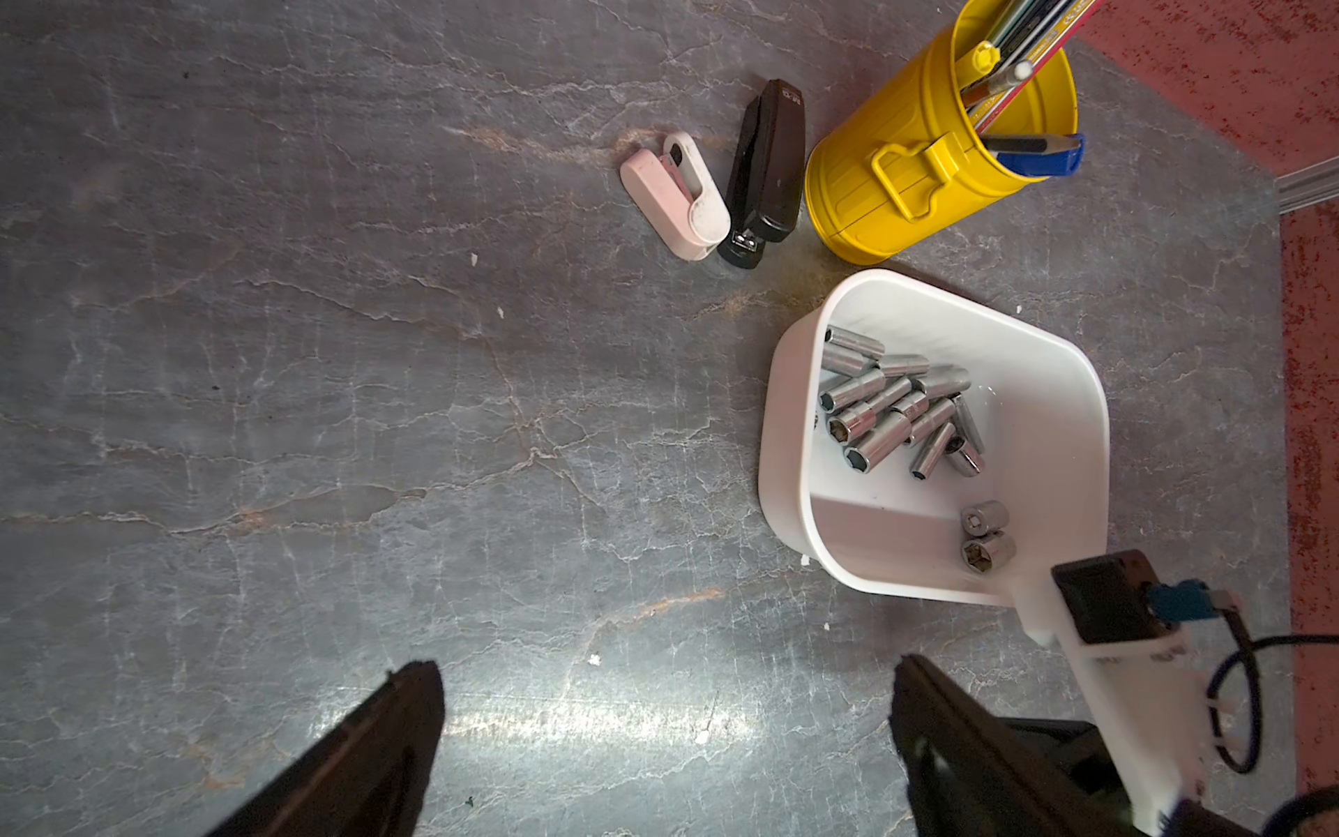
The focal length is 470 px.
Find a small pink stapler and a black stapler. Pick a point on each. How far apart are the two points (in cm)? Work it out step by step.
Small pink stapler: pixel (667, 181), depth ≈ 26.8 cm
Black stapler: pixel (769, 155), depth ≈ 27.2 cm
Difference in the image plane ≈ 6.1 cm
Depth difference = 27.2 − 26.8 = 0.4 cm
Distance = √(difference in the image plane² + depth difference²) = √(6.1² + 0.4²) = 6.1 cm
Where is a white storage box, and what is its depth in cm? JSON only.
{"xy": [876, 524], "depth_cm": 32.3}
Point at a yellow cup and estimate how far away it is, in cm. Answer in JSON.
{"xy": [904, 172], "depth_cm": 26.2}
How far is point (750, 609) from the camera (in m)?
0.289
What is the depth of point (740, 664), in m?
0.284
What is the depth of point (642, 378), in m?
0.278
